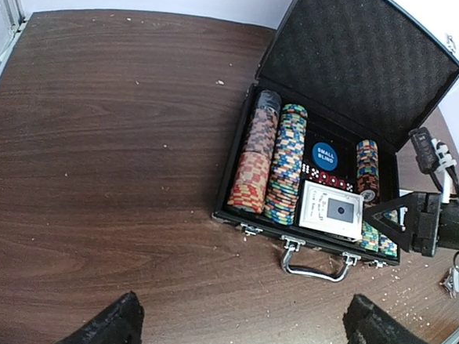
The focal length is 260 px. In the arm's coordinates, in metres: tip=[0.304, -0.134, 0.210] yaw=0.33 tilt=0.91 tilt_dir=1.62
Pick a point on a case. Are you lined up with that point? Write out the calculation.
Case: at (348, 56)
Going straight down, the gripper lands at: (182, 296)
Error right in the picture: about 0.186 m
Error up in the picture: about 0.309 m
Picture right, in the arm's axes = (cos(yaw), sin(yaw)) = (cos(0.33), sin(0.33)) = (0.946, 0.324)
Picture up, in the arm's axes = (-sin(yaw), cos(yaw)) = (-0.324, 0.946)
Move = error right * picture right + error up * picture up = 0.186 * (0.946, 0.324) + 0.309 * (-0.324, 0.946) = (0.076, 0.353) m
Goal = tip + move = (0.304, -0.134) + (0.076, 0.353) = (0.380, 0.219) m
Distance to move = sqrt(0.076^2 + 0.353^2) = 0.361 m
Lined up (within 0.02 m)? 0.361 >= 0.02, so no
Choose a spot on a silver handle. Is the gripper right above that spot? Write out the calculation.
Silver handle: at (292, 248)
Going straight down, the gripper lands at: (182, 296)
Error right in the picture: about 0.123 m
Error up in the picture: about 0.058 m
Picture right, in the arm's axes = (cos(yaw), sin(yaw)) = (cos(0.33), sin(0.33)) = (0.946, 0.324)
Picture up, in the arm's axes = (-sin(yaw), cos(yaw)) = (-0.324, 0.946)
Move = error right * picture right + error up * picture up = 0.123 * (0.946, 0.324) + 0.058 * (-0.324, 0.946) = (0.098, 0.095) m
Goal = tip + move = (0.304, -0.134) + (0.098, 0.095) = (0.402, -0.039) m
Distance to move = sqrt(0.098^2 + 0.095^2) = 0.136 m
Lined up (within 0.02 m)? 0.136 >= 0.02, so no
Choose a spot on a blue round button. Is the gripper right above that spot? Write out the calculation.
Blue round button: at (325, 157)
Going straight down, the gripper lands at: (182, 296)
Error right in the picture: about 0.200 m
Error up in the picture: about 0.200 m
Picture right, in the arm's axes = (cos(yaw), sin(yaw)) = (cos(0.33), sin(0.33)) = (0.946, 0.324)
Picture up, in the arm's axes = (-sin(yaw), cos(yaw)) = (-0.324, 0.946)
Move = error right * picture right + error up * picture up = 0.200 * (0.946, 0.324) + 0.200 * (-0.324, 0.946) = (0.124, 0.254) m
Goal = tip + move = (0.304, -0.134) + (0.124, 0.254) = (0.428, 0.120) m
Distance to move = sqrt(0.124^2 + 0.254^2) = 0.283 m
Lined up (within 0.02 m)? 0.283 >= 0.02, so no
